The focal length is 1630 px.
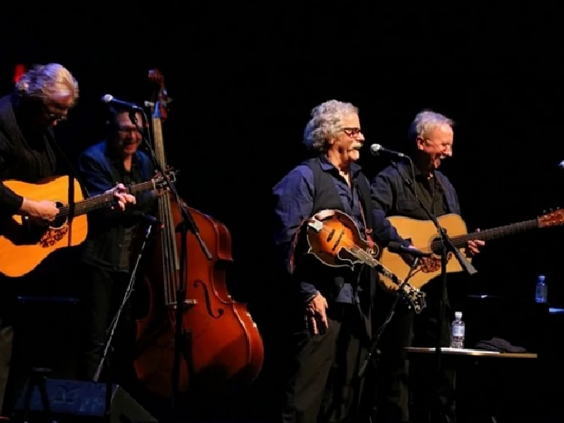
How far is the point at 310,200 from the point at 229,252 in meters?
0.72

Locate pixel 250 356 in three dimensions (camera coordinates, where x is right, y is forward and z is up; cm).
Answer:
(-17, 893, -80)

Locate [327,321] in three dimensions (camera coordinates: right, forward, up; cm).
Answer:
(24, 856, -58)

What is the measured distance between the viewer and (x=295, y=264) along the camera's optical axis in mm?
8656

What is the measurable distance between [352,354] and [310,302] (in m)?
0.59

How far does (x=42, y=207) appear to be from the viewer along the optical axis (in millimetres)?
7708

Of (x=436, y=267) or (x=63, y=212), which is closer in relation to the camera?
(x=63, y=212)

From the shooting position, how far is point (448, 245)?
886 cm

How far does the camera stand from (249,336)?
8.94m

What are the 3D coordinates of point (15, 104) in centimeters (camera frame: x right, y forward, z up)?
(-129, 787, 52)

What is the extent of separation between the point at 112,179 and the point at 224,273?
90 cm

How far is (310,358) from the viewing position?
8414 mm

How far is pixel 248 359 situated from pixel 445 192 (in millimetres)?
2485

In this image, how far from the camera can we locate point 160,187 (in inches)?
341

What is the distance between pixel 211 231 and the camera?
30.1 feet

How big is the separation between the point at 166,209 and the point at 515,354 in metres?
2.12

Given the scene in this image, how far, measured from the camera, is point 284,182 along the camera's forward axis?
890 cm

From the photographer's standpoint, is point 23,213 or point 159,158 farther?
point 159,158

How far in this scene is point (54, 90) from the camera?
781 centimetres

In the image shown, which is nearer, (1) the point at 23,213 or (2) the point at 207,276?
(1) the point at 23,213

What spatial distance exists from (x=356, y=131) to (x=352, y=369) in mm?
1416
